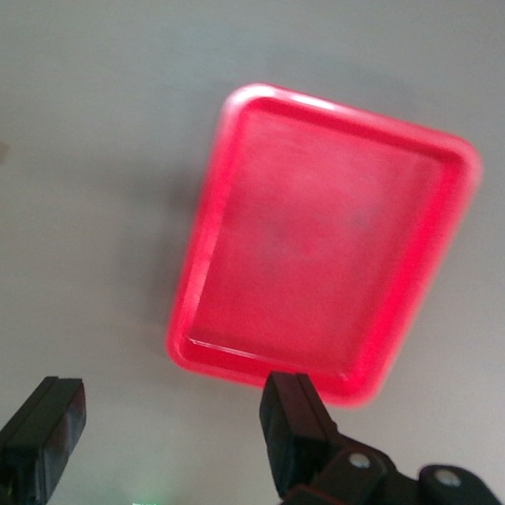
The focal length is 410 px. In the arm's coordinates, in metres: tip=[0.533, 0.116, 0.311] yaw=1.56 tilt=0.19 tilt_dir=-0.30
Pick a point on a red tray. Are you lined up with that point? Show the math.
Red tray: at (325, 242)
Going straight down, the gripper lands at: (203, 232)
Offset right in the picture ~ 0.138 m
Offset up in the picture ~ -0.019 m
Picture right, in the arm's axes = (cos(yaw), sin(yaw)) = (cos(1.56), sin(1.56)) = (0.011, 1.000)
Picture up, in the arm's axes = (-sin(yaw), cos(yaw)) = (-1.000, 0.011)
Move = offset right * picture right + offset up * picture up = 0.138 * (0.011, 1.000) + (-0.019) * (-1.000, 0.011) = (0.021, 0.138) m
Target = tip + move = (0.533, 0.116) + (0.021, 0.138) = (0.554, 0.254) m
Length of the move = sqrt(0.021**2 + 0.138**2) = 0.140 m
Lined up (within 0.02 m)? 0.140 >= 0.02, so no
